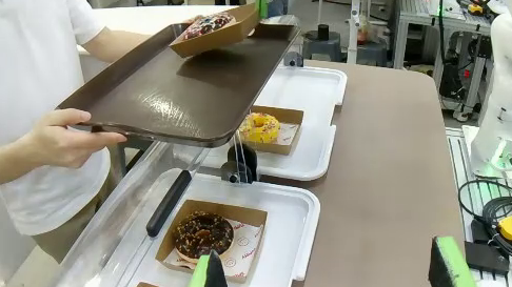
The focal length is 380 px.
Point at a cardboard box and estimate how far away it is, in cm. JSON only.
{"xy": [245, 15], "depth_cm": 62.7}
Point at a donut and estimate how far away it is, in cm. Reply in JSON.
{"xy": [259, 126], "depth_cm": 80.2}
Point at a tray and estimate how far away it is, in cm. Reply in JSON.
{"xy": [154, 95], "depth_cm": 55.5}
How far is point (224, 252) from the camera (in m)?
0.545
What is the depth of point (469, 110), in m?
2.546
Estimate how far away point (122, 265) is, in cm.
33.3
